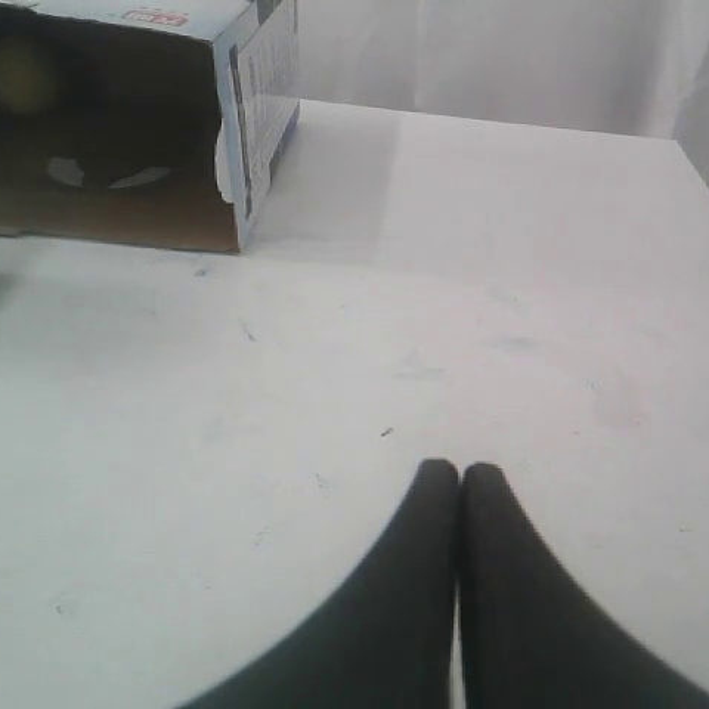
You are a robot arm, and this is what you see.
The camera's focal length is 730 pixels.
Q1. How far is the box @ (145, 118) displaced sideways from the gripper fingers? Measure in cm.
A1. left 17.3 cm

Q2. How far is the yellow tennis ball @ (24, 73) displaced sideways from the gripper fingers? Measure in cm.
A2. left 22.9 cm

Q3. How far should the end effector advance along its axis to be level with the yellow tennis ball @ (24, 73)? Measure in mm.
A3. 317 mm

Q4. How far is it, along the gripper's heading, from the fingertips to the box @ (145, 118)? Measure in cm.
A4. 32.8 cm

